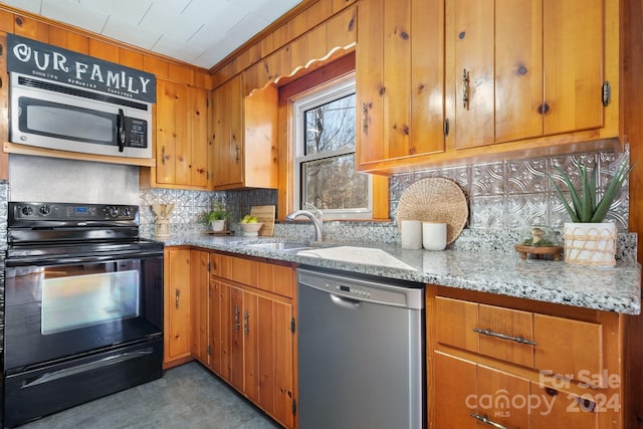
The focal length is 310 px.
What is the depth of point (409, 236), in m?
1.582
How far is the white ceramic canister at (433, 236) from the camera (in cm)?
150.0
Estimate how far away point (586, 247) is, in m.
1.024
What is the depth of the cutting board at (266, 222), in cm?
266.2
